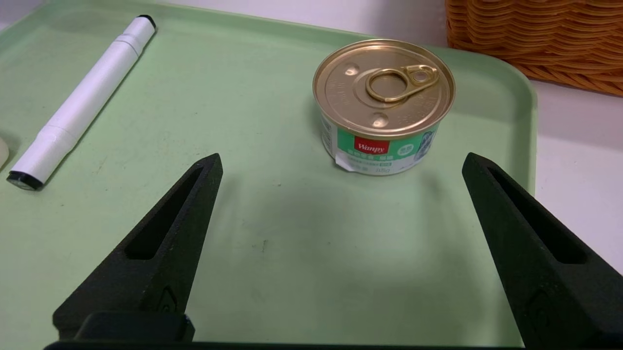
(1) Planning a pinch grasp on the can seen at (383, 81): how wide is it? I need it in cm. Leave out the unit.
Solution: 6.5
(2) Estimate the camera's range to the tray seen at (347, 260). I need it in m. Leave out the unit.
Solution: 0.145
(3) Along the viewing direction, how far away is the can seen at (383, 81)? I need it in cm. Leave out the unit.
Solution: 16.1
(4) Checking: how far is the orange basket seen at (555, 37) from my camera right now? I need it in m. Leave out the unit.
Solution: 0.162
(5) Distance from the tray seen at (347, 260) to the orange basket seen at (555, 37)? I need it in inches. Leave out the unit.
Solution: 6.2
